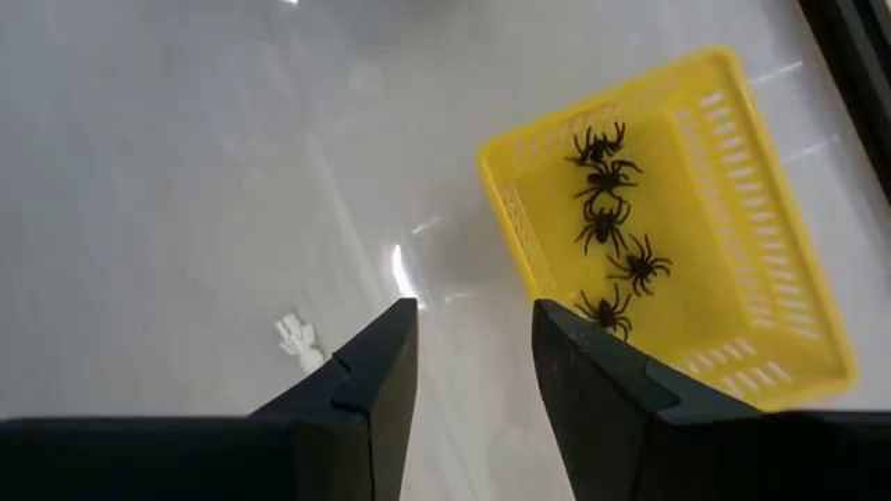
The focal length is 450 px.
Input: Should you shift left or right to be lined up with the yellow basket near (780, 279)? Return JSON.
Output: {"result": "right"}
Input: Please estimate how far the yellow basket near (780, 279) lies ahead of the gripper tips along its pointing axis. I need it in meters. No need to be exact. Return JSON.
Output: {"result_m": 0.09}
